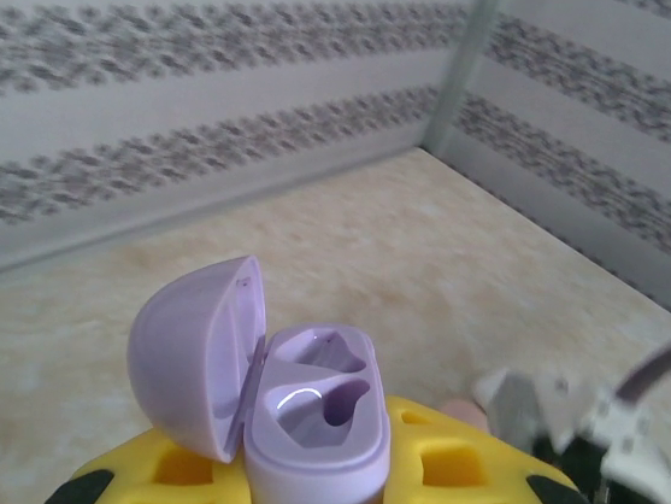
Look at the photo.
nearer item, the spot at 592,438 vs the spot at 400,83: the spot at 592,438
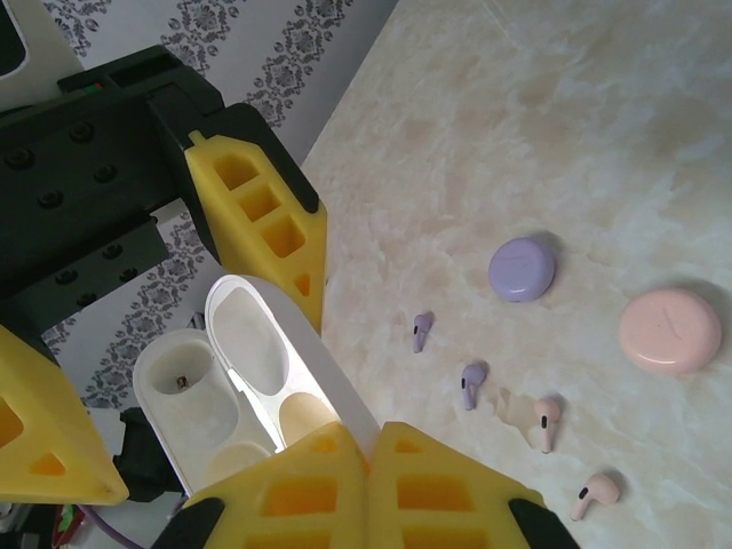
nearer item, the spot at 272,68 vs the spot at 215,277: the spot at 272,68
